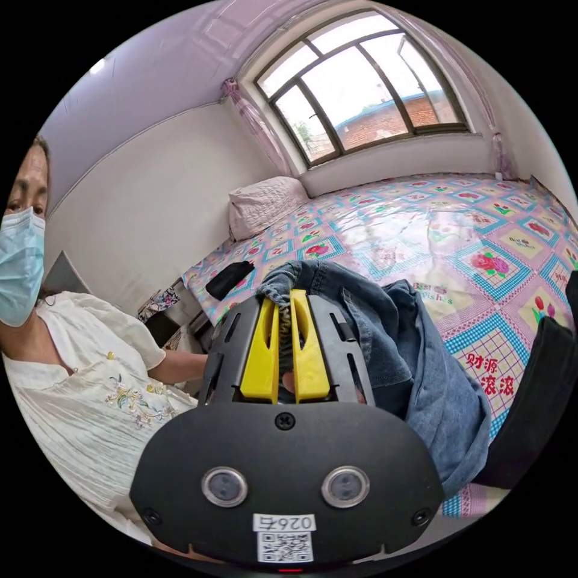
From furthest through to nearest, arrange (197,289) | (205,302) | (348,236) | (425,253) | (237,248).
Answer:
1. (237,248)
2. (197,289)
3. (205,302)
4. (348,236)
5. (425,253)

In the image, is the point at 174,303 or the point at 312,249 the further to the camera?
the point at 174,303

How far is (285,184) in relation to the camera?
6.074 ft

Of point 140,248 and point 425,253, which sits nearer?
point 425,253

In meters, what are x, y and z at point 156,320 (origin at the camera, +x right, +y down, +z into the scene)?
(-1.635, 0.336, 1.676)

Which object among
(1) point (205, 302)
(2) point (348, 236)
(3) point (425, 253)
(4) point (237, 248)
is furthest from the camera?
(4) point (237, 248)

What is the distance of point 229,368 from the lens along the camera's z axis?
66 mm

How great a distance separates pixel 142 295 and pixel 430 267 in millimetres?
2623

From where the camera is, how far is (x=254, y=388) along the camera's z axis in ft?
0.20

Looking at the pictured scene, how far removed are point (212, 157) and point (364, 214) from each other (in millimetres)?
2156

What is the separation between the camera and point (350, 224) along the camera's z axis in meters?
0.89

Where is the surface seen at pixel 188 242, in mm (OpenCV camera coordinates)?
(-1300, -629, 1883)

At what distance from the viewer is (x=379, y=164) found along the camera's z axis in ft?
4.10

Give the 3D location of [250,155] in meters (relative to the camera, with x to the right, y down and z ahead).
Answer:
(-0.587, -2.007, 1.969)

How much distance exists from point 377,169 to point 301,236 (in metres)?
1.18

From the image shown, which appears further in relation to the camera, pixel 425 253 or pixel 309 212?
pixel 309 212

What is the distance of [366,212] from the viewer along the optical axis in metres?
0.92

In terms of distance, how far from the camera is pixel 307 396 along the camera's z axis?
0.06 meters

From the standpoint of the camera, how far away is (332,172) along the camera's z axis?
5.337ft

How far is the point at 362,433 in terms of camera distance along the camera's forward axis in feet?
0.13

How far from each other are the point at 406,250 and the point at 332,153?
1.86m

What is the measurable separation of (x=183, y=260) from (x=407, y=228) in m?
2.29

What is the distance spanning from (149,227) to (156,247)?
275 millimetres
